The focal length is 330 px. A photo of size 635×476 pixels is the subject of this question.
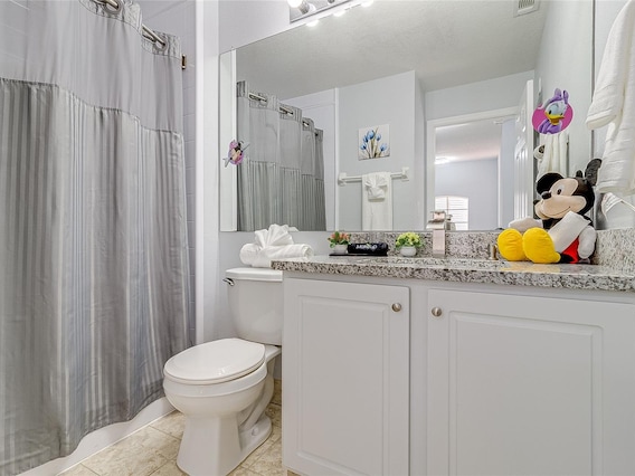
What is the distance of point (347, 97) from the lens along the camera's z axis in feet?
5.55

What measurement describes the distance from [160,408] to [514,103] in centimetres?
219

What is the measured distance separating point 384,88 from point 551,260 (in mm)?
1051

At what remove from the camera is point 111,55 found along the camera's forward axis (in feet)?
4.65

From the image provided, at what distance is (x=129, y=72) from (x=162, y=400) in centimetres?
162

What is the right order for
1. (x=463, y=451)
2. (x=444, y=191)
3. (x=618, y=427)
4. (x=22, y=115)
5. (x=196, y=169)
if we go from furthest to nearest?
(x=196, y=169) → (x=444, y=191) → (x=22, y=115) → (x=463, y=451) → (x=618, y=427)

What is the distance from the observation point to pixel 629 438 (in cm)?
76

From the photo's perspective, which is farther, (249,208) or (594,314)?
(249,208)

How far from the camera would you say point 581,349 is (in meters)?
0.79

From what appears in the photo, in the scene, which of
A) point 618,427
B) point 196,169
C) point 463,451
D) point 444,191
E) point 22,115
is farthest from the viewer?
point 196,169

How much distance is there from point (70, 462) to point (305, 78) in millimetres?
2057

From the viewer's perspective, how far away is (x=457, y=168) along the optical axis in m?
1.48

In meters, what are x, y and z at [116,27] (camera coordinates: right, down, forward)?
(-0.89, -0.94, 1.42)

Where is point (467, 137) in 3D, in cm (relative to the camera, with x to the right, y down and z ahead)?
(65, -44, 147)

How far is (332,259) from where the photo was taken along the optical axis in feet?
4.24

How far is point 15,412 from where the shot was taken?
109cm

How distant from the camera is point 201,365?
1.25 metres

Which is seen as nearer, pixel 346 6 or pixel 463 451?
pixel 463 451

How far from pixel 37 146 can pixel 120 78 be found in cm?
49

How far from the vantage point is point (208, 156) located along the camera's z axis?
6.31 ft

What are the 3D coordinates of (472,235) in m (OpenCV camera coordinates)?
(0.65, -0.01, 1.42)

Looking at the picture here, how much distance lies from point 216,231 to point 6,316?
1.06 meters

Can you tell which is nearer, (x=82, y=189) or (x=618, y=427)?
(x=618, y=427)
